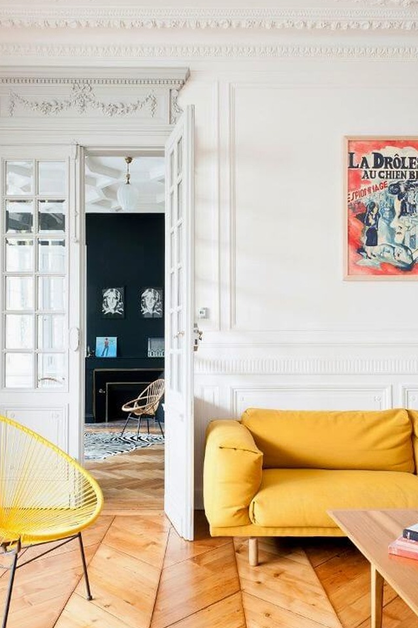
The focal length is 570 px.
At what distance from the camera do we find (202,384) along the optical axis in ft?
12.2

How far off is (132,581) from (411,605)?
4.94 feet

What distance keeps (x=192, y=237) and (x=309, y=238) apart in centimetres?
94

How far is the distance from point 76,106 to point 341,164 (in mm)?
1792

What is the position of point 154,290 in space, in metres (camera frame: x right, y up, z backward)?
(-0.75, 0.32, -7.95)

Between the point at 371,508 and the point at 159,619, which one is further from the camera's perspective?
the point at 371,508

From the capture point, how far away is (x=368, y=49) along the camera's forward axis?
379 centimetres

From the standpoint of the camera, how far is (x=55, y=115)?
379 cm

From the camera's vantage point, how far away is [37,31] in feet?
12.2

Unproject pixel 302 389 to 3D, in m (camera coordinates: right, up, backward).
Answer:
(0.60, -0.49, -3.71)

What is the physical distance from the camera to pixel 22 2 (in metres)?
3.51

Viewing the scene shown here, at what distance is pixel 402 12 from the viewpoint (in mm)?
3610

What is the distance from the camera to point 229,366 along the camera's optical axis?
146 inches

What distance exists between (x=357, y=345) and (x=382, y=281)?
45 cm

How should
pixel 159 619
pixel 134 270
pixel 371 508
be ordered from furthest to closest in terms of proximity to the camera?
pixel 134 270 → pixel 371 508 → pixel 159 619

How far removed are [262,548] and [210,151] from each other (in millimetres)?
2446

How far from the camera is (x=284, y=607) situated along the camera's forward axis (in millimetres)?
2374

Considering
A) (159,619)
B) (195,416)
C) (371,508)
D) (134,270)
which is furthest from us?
(134,270)

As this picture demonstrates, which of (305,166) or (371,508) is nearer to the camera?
(371,508)

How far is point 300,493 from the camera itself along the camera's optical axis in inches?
110

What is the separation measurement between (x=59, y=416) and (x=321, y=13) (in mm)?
3070

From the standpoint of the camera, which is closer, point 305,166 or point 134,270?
point 305,166

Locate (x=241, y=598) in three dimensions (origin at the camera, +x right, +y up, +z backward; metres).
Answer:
(0.14, -1.22, -2.46)
